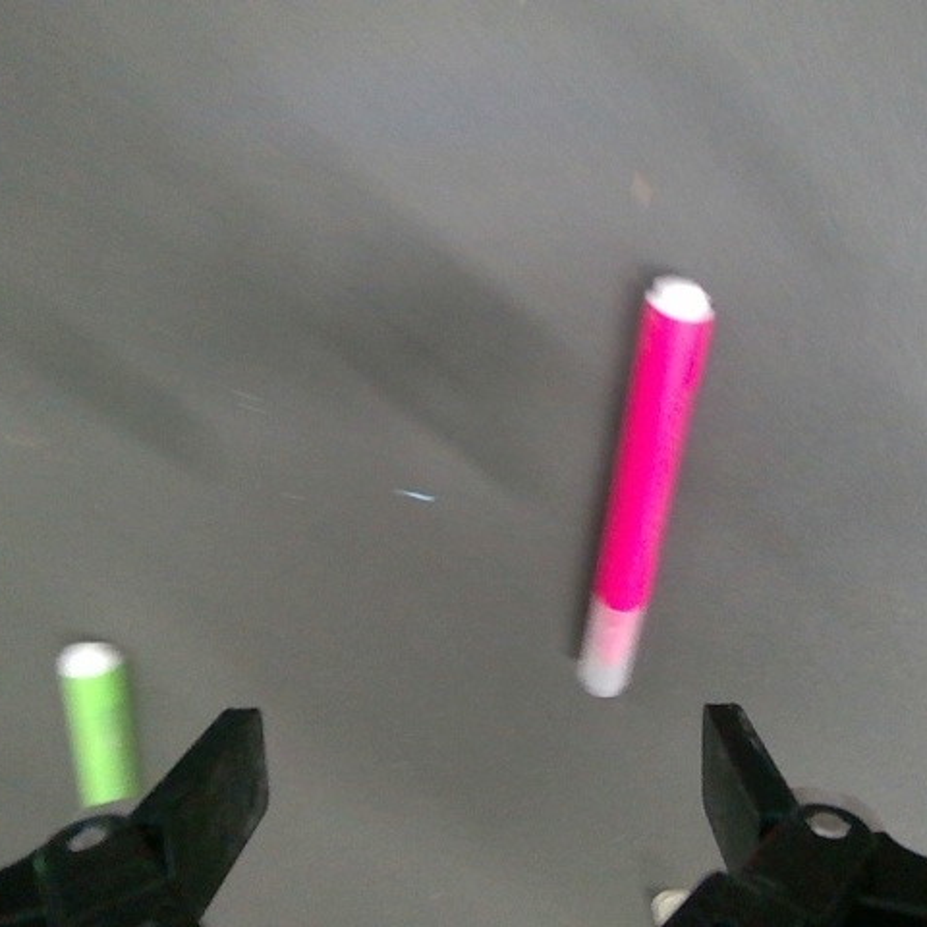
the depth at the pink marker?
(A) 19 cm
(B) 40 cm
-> (A)
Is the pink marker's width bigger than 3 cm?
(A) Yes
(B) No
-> (B)
